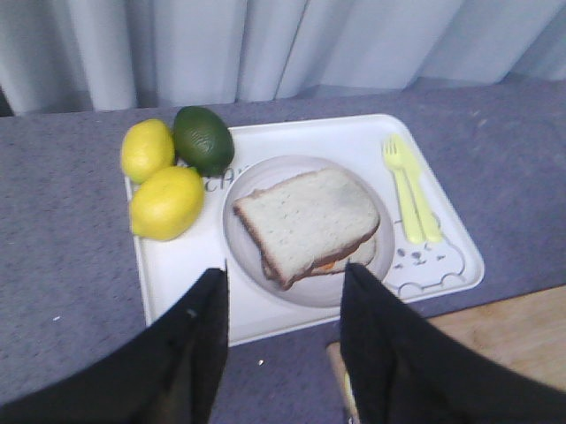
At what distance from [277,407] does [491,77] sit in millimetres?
613

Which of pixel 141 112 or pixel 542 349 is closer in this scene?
pixel 542 349

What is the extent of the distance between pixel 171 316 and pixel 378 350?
0.137 ft

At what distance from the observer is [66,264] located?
0.43 metres

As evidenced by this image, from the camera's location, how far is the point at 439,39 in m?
0.61

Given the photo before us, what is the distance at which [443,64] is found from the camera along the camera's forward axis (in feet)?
2.20

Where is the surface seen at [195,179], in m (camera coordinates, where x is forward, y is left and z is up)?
(0.450, 0.091, 0.013)

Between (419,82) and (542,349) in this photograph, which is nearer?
(542,349)

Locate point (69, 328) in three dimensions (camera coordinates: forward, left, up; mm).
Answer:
(401, 197, -125)

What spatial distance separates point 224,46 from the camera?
0.50 metres

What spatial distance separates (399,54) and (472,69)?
15.0 centimetres

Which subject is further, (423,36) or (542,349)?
(423,36)

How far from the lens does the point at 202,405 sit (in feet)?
0.30

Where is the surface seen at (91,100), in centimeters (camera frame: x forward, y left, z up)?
(55.4, 24.4, 11.7)

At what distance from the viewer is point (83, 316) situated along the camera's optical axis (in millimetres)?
409

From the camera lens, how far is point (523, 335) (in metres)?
0.46

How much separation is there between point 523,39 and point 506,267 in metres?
0.36

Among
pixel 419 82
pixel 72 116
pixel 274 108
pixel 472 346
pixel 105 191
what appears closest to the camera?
pixel 472 346

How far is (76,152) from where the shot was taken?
50.2 cm

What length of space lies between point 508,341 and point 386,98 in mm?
363

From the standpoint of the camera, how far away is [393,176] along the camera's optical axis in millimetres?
564

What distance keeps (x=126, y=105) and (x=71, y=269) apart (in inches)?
8.67

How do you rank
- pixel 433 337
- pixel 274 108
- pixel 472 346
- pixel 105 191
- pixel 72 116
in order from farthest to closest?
1. pixel 274 108
2. pixel 72 116
3. pixel 105 191
4. pixel 472 346
5. pixel 433 337
